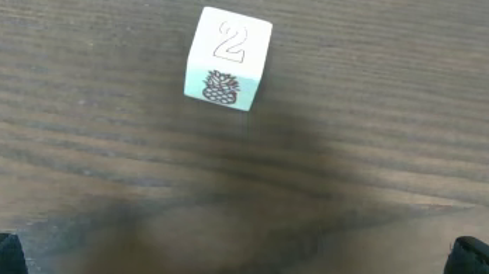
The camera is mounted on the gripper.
* **end effector to the block at pixel 229,49 axial:** 10.1 cm
* **TCP centering move for the block at pixel 229,49:** Right 0.0 cm, up 0.9 cm
